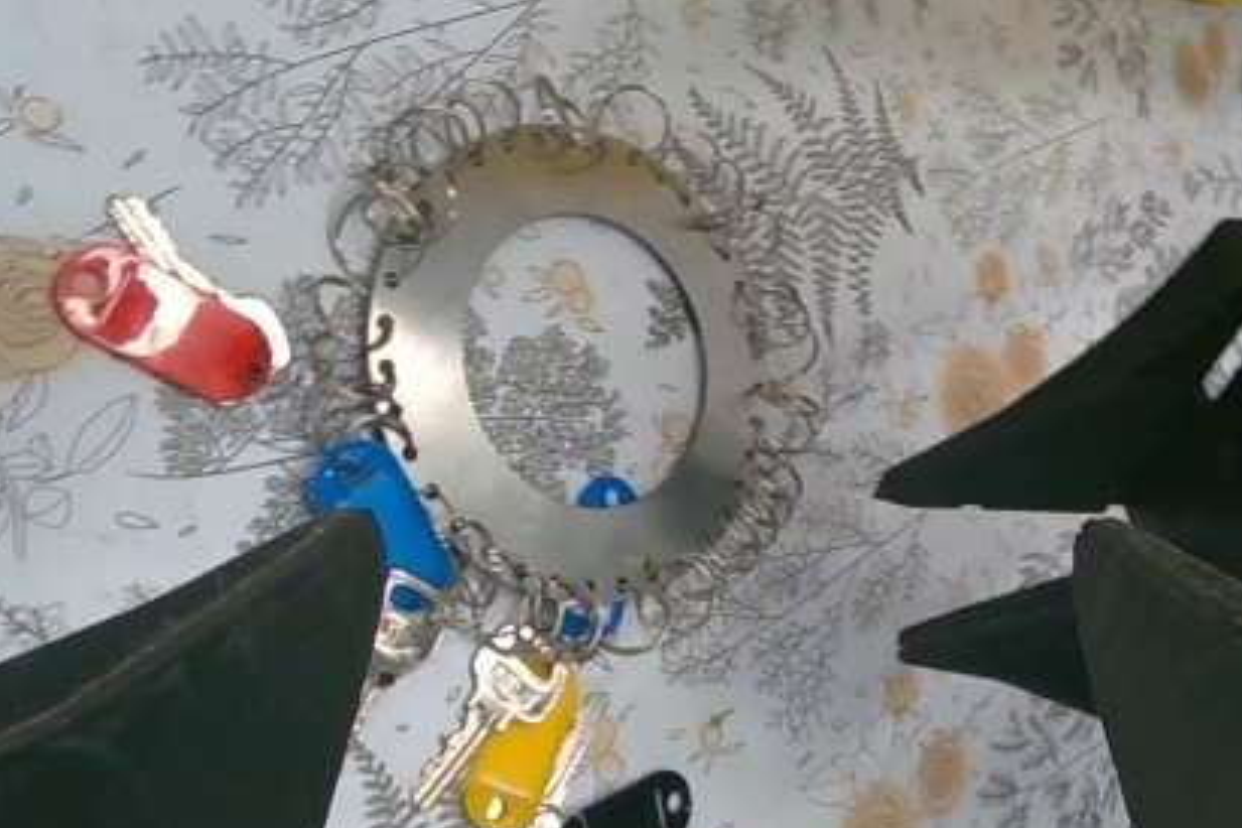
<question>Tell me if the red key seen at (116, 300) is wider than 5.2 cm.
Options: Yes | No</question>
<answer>No</answer>
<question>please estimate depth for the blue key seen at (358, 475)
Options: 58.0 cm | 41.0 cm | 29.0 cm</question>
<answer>29.0 cm</answer>
